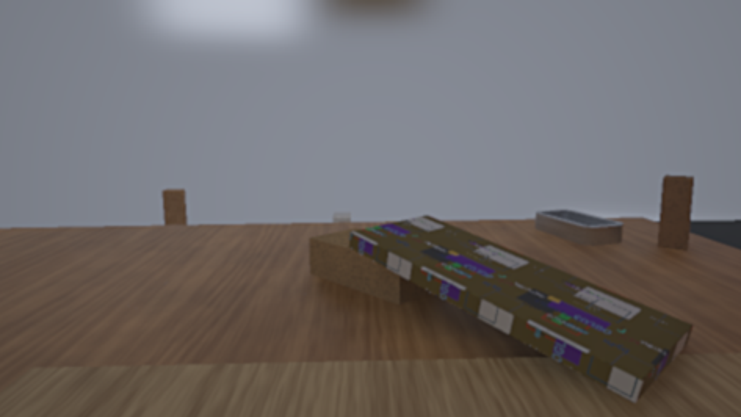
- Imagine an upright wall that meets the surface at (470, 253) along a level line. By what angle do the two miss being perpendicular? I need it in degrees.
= 11
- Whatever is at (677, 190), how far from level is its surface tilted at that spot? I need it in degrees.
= 90
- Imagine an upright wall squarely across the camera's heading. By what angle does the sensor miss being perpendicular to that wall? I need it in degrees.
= 80
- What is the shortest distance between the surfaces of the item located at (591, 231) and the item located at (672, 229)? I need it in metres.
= 0.027
